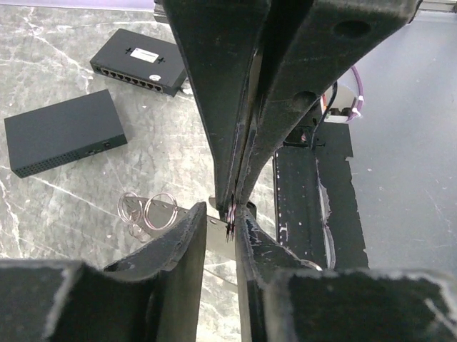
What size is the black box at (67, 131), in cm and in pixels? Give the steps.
Physical size ~ 15.7 cm
Endpoints: (9, 149), (118, 117)
Size in pixels = sqrt((118 - 9)**2 + (149 - 117)**2) = 114 px
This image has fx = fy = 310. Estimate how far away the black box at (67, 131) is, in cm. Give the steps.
Distance = focal length * physical size / size in pixels = 310 * 15.7 / 114 = 42.7 cm
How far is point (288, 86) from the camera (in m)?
0.090
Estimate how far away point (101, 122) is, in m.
0.467
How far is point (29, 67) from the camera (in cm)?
54.9
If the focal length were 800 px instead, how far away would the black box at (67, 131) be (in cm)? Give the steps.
Distance = focal length * physical size / size in pixels = 800 * 15.7 / 114 = 110.2 cm
